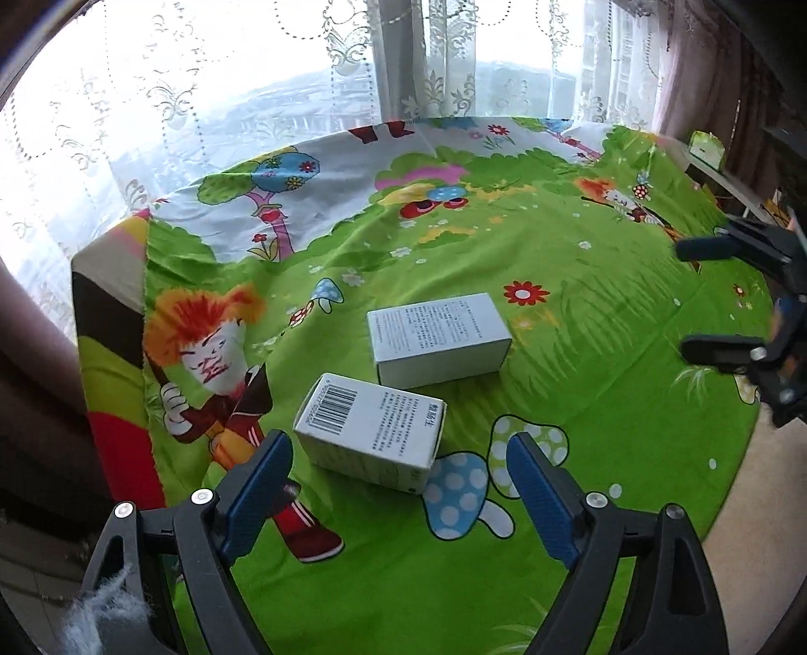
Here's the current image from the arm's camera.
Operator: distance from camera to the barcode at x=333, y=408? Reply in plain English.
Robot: The barcode at x=333, y=408 is at a depth of 14.9 cm.
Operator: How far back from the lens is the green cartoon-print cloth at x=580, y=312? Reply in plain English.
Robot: The range from the camera to the green cartoon-print cloth at x=580, y=312 is 23.0 cm.
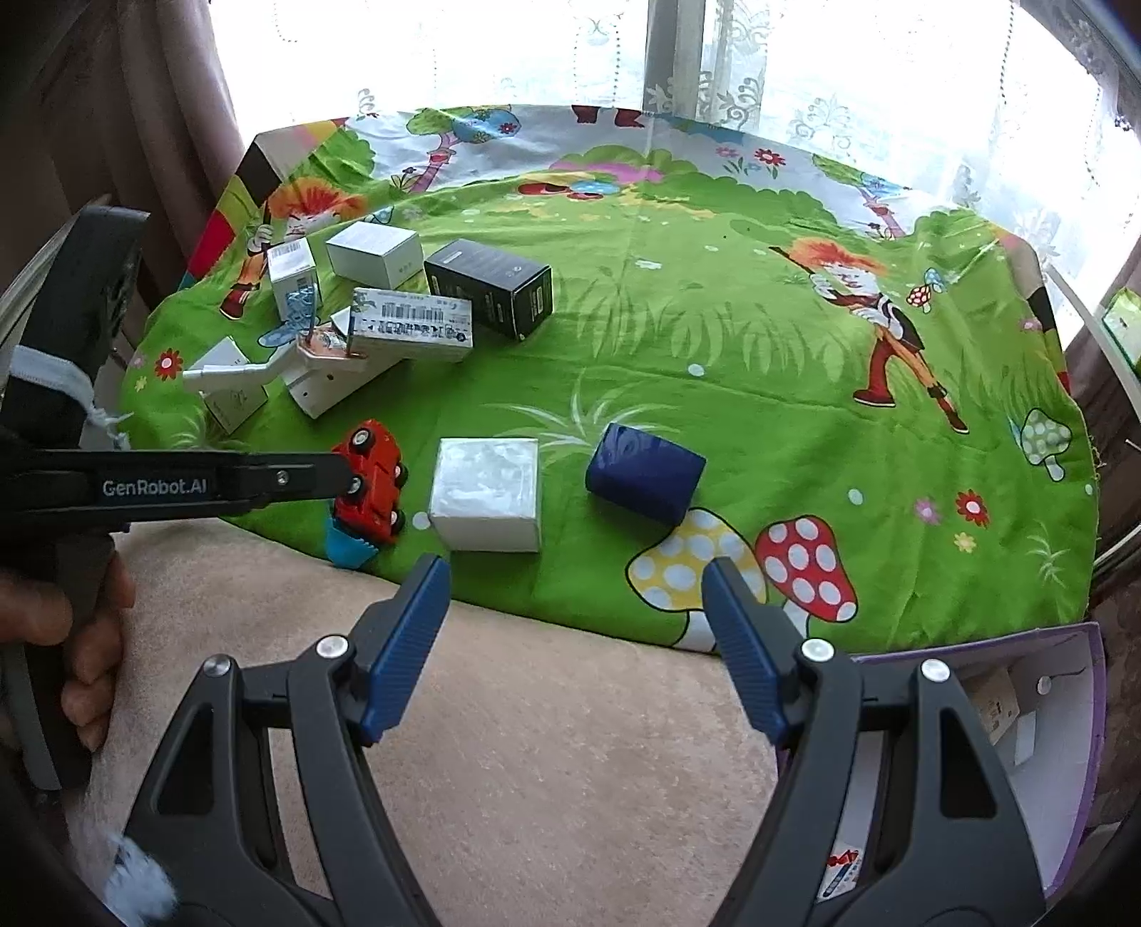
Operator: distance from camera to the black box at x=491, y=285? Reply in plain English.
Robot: The black box at x=491, y=285 is at a depth of 24.7 cm.
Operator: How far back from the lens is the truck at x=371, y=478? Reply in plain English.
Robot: The range from the camera to the truck at x=371, y=478 is 18.0 cm.
